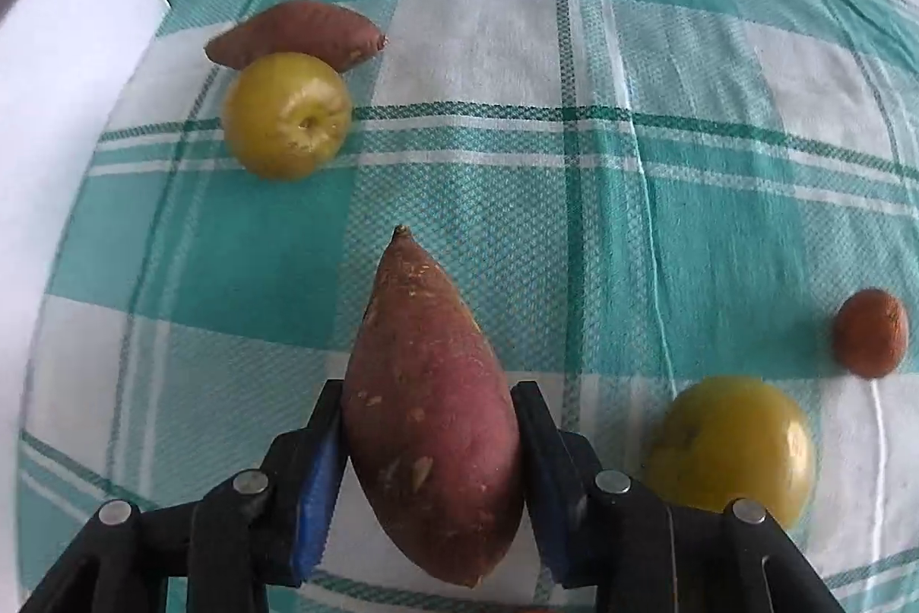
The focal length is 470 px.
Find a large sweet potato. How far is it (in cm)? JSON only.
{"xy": [432, 420], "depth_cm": 9.6}
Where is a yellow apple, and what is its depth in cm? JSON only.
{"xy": [287, 115], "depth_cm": 15.5}
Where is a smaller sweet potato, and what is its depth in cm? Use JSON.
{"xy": [297, 33], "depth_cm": 16.7}
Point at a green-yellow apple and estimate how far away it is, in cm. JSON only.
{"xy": [730, 455], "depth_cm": 9.3}
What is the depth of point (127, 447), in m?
0.156
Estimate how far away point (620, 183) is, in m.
0.153
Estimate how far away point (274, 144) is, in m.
0.156
